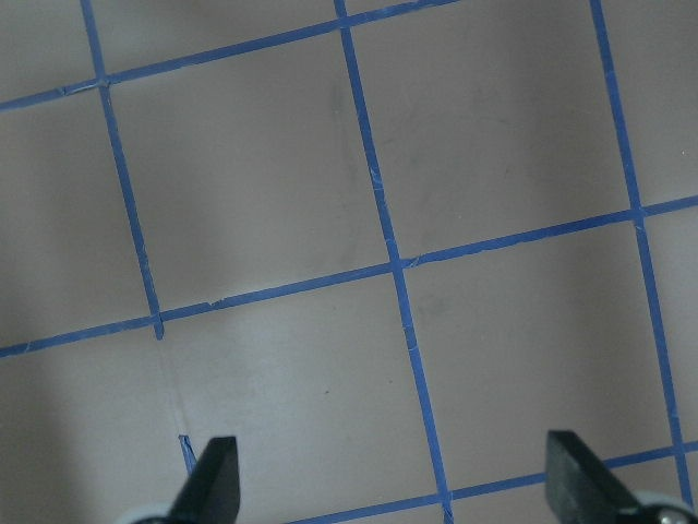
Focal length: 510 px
Distance of point 13,367 from the lens?
[a] 0.519 m [b] 0.943 m
Answer: a
Point 394,118 — depth?
[a] 0.491 m [b] 0.844 m [c] 0.286 m
Answer: a
I want to know how far point 122,311 is from point 394,118.
[a] 0.723 m [b] 0.332 m [c] 1.574 m [d] 3.426 m
Answer: b
Work out how far point 279,202 is from the camera's viewpoint.
[a] 0.500 m [b] 1.960 m [c] 0.990 m
Answer: a
Find the distance between point 284,476 and the camera.
[a] 0.519 m [b] 1.051 m [c] 0.739 m [d] 1.495 m
Answer: a
Can you tell how far point 253,336 is from the camera?
[a] 0.051 m [b] 0.237 m [c] 0.110 m [d] 0.510 m
Answer: d
